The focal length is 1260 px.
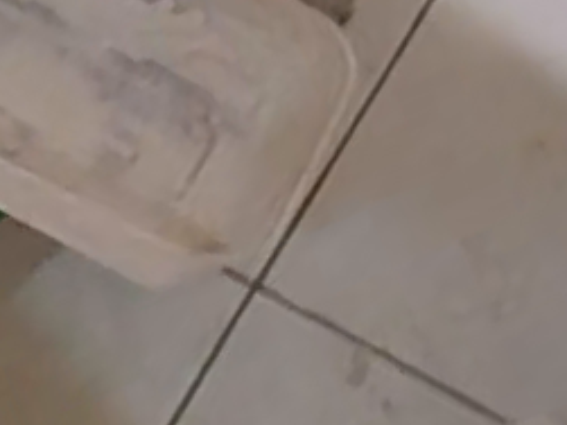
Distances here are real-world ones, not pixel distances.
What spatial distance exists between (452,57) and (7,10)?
47.4cm

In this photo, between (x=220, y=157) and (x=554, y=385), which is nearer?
(x=220, y=157)

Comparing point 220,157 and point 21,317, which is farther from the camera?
point 21,317

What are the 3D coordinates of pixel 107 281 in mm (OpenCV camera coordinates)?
(-111, 43, 791)

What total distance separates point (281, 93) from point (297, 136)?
0.02 metres

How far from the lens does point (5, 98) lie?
0.43 meters

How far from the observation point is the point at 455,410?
0.78 meters

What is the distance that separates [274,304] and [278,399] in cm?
5.9

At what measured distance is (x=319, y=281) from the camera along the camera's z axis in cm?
80.0

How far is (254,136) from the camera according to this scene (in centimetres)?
44.5

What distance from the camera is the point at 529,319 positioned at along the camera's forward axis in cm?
80.5

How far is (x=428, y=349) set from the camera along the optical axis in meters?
0.80

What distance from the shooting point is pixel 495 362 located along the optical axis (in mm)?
794

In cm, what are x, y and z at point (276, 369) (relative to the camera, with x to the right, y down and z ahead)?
(-0.4, 9.7, 78.3)

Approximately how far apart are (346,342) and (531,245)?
0.458 feet

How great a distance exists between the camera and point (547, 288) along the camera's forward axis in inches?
32.01

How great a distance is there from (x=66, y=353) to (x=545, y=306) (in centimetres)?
30.4

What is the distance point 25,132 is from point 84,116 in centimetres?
2.3

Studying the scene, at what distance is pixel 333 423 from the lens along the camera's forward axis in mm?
778

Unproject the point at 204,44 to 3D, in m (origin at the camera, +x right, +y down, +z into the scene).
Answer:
(-0.028, -0.059, 0.444)
